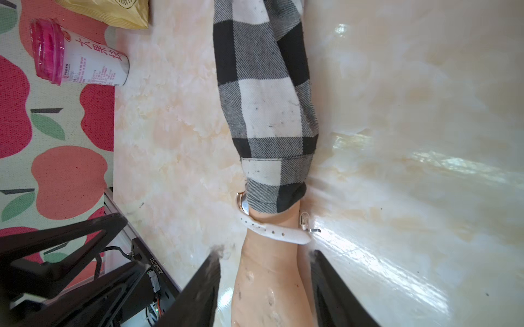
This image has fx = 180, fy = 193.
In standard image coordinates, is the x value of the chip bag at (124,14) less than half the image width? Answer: Yes.
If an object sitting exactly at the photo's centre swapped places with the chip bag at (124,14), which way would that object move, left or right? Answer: Left.
